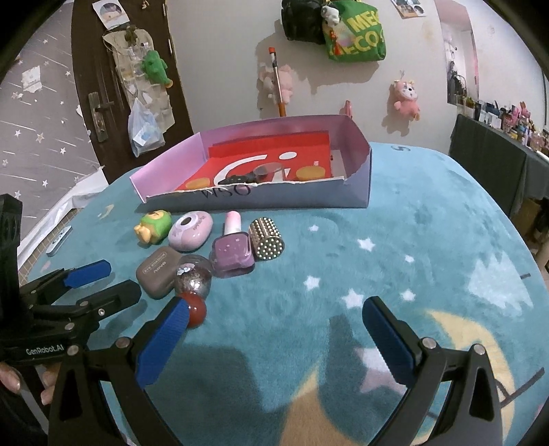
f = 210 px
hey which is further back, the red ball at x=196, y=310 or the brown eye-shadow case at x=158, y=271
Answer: the brown eye-shadow case
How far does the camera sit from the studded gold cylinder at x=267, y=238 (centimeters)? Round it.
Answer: 17 cm
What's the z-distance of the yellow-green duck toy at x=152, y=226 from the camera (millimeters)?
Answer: 208 mm
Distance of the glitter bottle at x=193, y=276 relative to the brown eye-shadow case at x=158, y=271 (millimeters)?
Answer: 47 mm
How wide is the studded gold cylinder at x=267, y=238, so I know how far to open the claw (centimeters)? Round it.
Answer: 3 cm
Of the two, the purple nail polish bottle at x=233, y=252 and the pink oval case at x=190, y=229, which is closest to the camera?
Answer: the purple nail polish bottle
